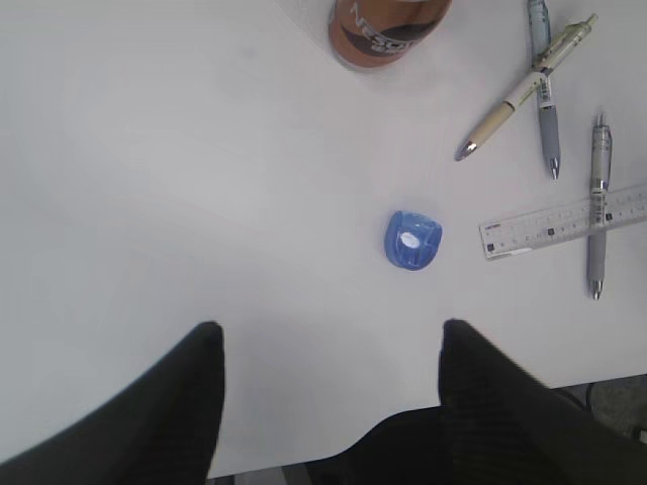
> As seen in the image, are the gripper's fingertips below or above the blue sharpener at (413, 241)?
Below.
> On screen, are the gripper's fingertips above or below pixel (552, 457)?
Above.
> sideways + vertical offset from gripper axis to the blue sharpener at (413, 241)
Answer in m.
0.060 meters right, 0.064 meters down.
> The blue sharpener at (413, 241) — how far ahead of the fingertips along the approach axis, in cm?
22.3 centimeters.
